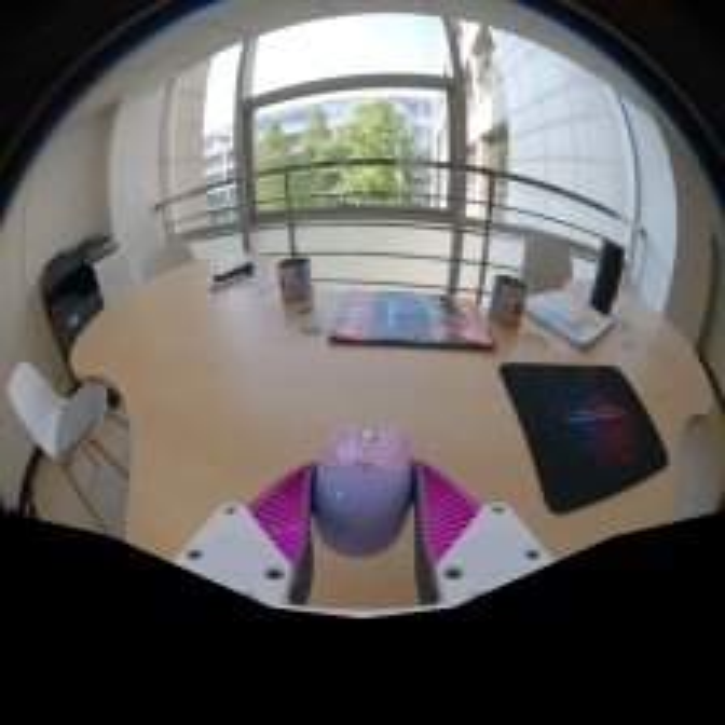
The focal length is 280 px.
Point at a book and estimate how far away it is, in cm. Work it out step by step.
Location: (393, 318)
Endpoints: (338, 315), (484, 322)
Size in pixels = sqrt((484 - 338)^2 + (322 - 315)^2) = 146 px
Physical size ≈ 27.6 cm
Distance = focal length * physical size / size in pixels = 280 * 27.6 / 146 = 52.9 cm
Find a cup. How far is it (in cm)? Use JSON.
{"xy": [509, 296], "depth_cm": 45.8}
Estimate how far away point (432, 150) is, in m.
1.384
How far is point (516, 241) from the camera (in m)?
1.556
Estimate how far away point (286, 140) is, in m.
1.482
